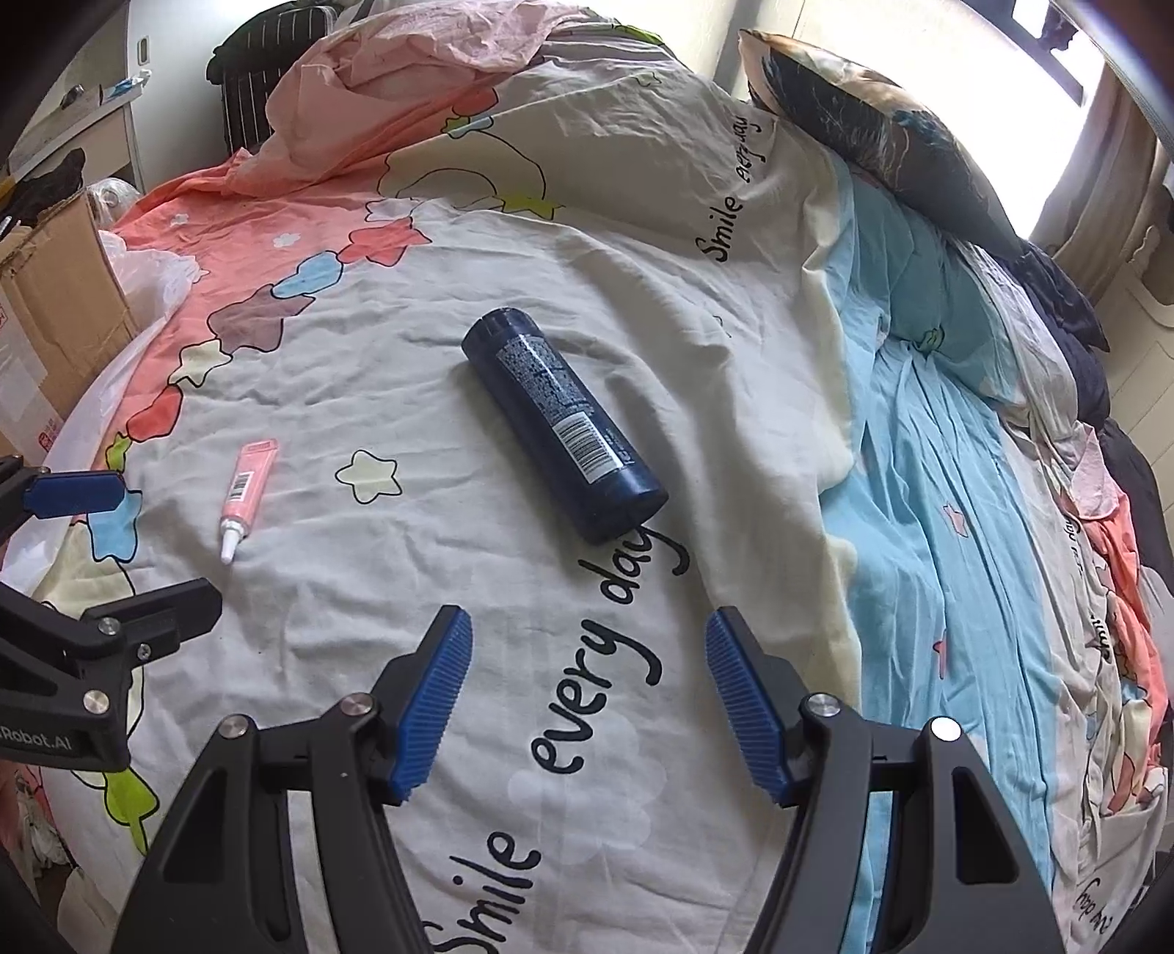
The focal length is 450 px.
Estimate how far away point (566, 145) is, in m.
0.31
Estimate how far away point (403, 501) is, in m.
0.19
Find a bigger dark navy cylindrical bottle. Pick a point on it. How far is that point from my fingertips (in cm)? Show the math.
Where the fingertips would meet: at (591, 626), depth ≈ 12.9 cm
Bigger dark navy cylindrical bottle: at (596, 475), depth ≈ 17.6 cm
Forward = object depth - fingertip depth = 17.6 - 12.9 = 4.7 cm
Right of the fingertips ≈ 0.2 cm
Down from the fingertips ≈ -4.7 cm
Total distance = √(forward² + right² + down²) = √(4.7² + 0.2² + (-4.7)²) = 6.6 cm
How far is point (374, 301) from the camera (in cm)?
25.4
